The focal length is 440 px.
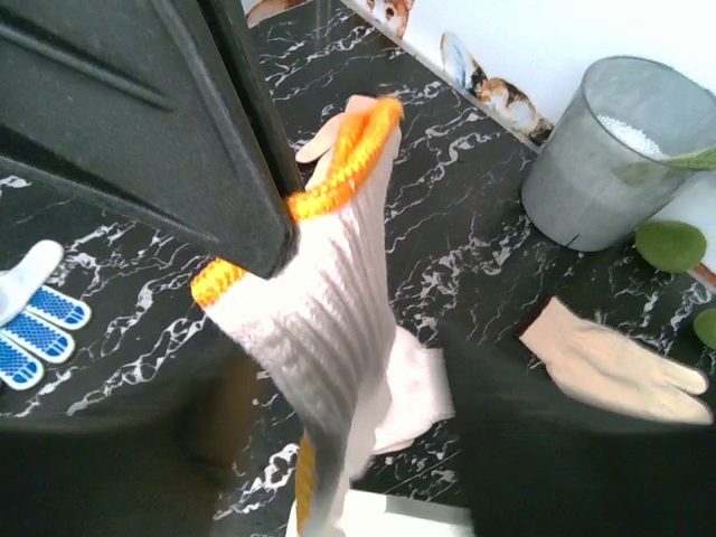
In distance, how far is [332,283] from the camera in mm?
92

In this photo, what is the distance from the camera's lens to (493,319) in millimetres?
486

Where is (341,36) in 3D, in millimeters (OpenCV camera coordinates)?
(-27, -380, 698)

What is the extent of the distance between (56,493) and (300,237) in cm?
5.5

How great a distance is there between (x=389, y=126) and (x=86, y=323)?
0.433 meters

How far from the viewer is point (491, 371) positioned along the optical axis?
0.319 ft

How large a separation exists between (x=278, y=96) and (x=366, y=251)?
0.581 metres

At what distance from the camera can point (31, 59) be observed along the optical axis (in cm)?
7.7

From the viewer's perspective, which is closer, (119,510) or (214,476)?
(119,510)

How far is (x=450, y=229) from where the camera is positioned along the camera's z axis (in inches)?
21.18

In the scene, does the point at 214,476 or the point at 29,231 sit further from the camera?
the point at 29,231

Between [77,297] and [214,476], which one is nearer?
[214,476]

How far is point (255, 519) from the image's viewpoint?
14.48 inches

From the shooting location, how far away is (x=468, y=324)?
0.479 metres

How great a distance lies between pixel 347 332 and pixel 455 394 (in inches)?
1.93

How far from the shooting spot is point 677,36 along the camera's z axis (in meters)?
0.467

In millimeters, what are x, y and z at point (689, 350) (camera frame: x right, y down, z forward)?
(380, 89, 498)
